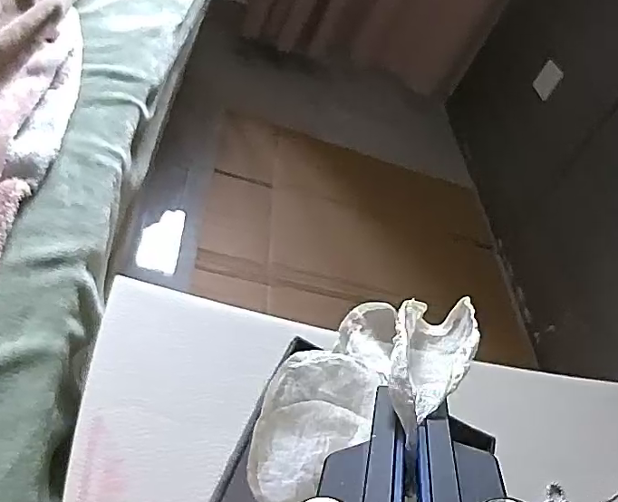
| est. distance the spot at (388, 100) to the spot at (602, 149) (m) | 0.75 |
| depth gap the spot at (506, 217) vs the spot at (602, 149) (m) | 0.28 |
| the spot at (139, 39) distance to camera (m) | 0.50 |
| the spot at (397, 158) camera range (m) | 1.42 |
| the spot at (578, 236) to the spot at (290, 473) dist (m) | 1.07 |
